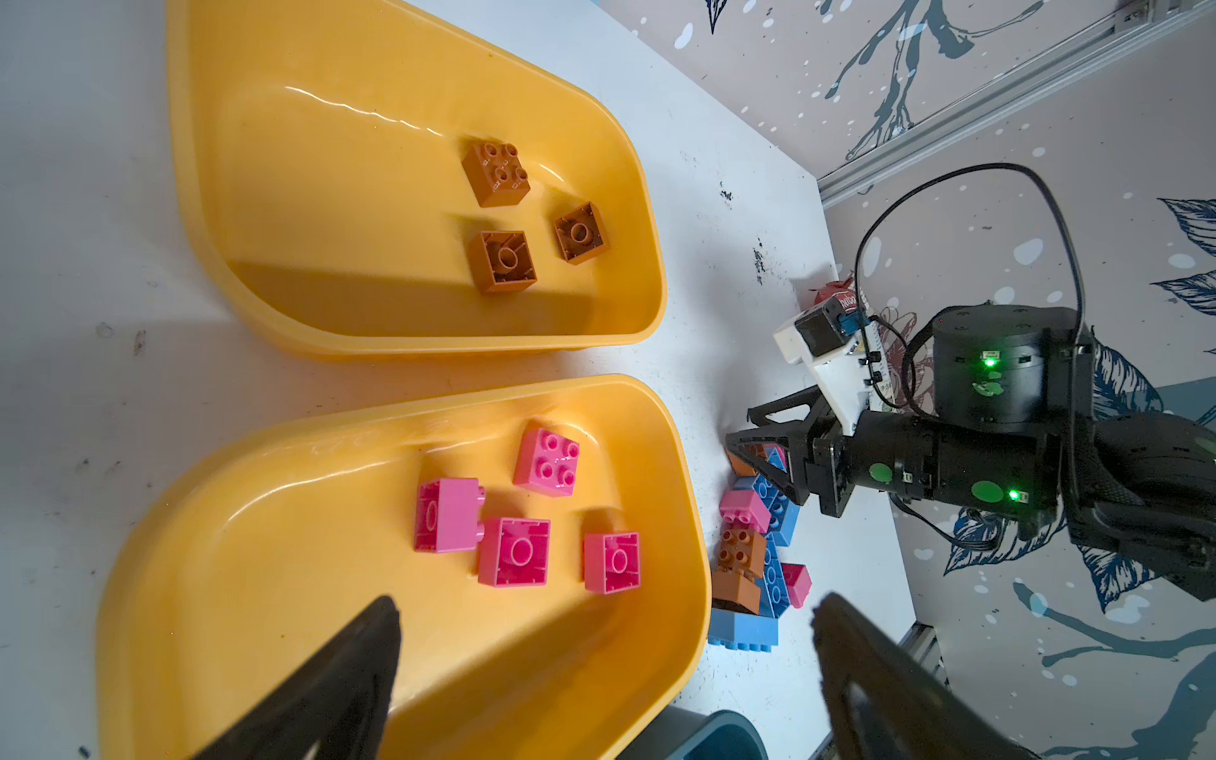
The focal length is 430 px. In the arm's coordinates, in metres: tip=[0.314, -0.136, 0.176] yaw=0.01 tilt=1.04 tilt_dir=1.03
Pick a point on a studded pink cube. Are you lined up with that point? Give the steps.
Studded pink cube: pixel (546, 468)
Going straight down, the gripper lands at: (389, 575)
Error right in the image ≈ 0.073 m
Error up in the image ≈ 0.052 m
Image right, in the arm's axes = (cos(yaw), sin(yaw)) = (cos(0.01), sin(0.01)) = (1.000, 0.010)
Image up, in the arm's axes = (-sin(yaw), cos(yaw)) = (-0.010, 1.000)
Move = error right × image right + error up × image up = 0.073 × (1.000, 0.010) + 0.052 × (-0.010, 1.000) = (0.072, 0.053) m
New position = tip + move = (0.314, -0.136) + (0.072, 0.053) = (0.386, -0.083) m
Length of the move = √(0.072² + 0.053²) = 0.089 m
Lined up (within 0.02 m)? 0.089 ≥ 0.02, so no
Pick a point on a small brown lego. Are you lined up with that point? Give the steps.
Small brown lego: pixel (496, 172)
Going straight down, the gripper lands at: (389, 575)
Error right in the image ≈ 0.019 m
Error up in the image ≈ 0.219 m
Image right, in the arm's axes = (cos(yaw), sin(yaw)) = (cos(0.01), sin(0.01)) = (1.000, 0.010)
Image up, in the arm's axes = (-sin(yaw), cos(yaw)) = (-0.010, 1.000)
Move = error right × image right + error up × image up = 0.019 × (1.000, 0.010) + 0.219 × (-0.010, 1.000) = (0.017, 0.219) m
New position = tip + move = (0.314, -0.136) + (0.017, 0.219) = (0.331, 0.083) m
Length of the move = √(0.017² + 0.219²) = 0.220 m
Lined up (within 0.02 m)? 0.220 ≥ 0.02, so no
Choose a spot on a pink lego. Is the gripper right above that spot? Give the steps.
Pink lego: pixel (610, 550)
Going straight down, the gripper lands at: (389, 575)
Error right in the image ≈ 0.128 m
Error up in the image ≈ 0.009 m
Image right, in the arm's axes = (cos(yaw), sin(yaw)) = (cos(0.01), sin(0.01)) = (1.000, 0.010)
Image up, in the arm's axes = (-sin(yaw), cos(yaw)) = (-0.010, 1.000)
Move = error right × image right + error up × image up = 0.128 × (1.000, 0.010) + 0.009 × (-0.010, 1.000) = (0.128, 0.010) m
New position = tip + move = (0.314, -0.136) + (0.128, 0.010) = (0.442, -0.126) m
Length of the move = √(0.128² + 0.010²) = 0.128 m
Lined up (within 0.02 m)? 0.128 ≥ 0.02, so no
